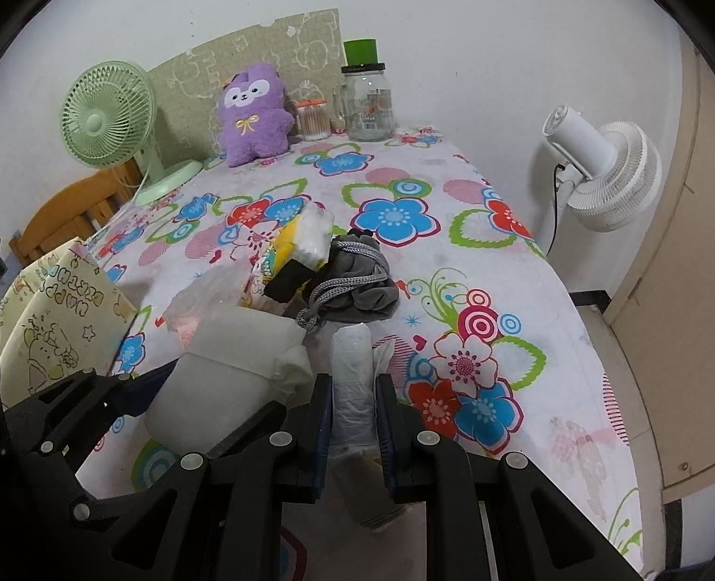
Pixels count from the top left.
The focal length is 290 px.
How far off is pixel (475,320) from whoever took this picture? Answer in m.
0.173 metres.
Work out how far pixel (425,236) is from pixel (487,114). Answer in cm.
51.3 centimetres.
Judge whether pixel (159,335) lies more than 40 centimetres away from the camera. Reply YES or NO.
NO.
